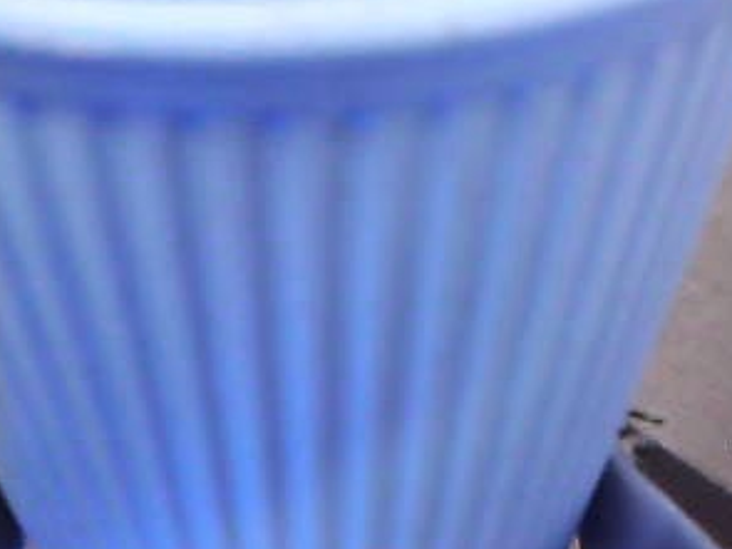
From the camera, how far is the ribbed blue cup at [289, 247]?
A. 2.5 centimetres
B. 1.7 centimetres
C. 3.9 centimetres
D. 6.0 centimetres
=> D
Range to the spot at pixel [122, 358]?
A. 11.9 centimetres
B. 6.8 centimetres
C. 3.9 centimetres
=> B
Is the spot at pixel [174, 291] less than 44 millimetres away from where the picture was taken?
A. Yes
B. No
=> B
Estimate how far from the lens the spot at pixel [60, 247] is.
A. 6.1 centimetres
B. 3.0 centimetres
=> A
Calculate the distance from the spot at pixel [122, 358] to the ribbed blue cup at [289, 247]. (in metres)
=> 0.015 metres
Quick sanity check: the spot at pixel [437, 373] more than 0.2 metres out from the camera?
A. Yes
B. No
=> B
